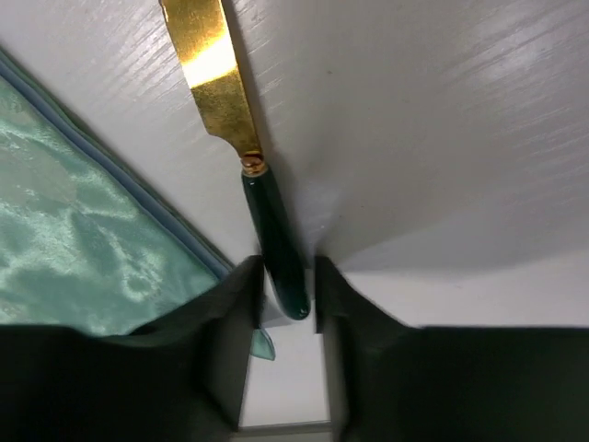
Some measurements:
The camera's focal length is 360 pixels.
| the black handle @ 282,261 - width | 1.3 cm |
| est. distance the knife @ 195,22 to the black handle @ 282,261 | 8.4 cm |
